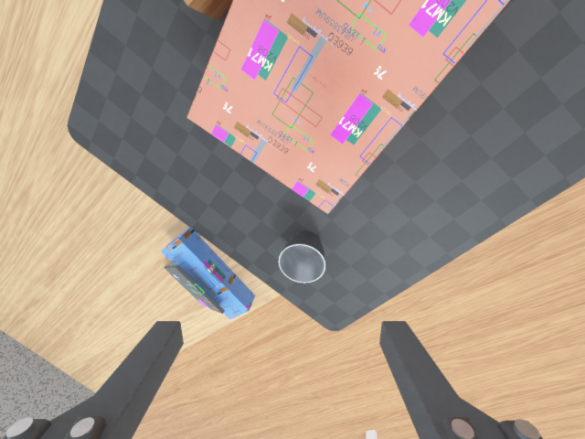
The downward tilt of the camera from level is 61°.
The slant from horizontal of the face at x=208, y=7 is 90°.
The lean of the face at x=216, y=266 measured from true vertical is 0°.
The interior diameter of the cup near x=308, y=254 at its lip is 0.047 metres.
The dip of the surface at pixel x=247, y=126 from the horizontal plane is 0°.
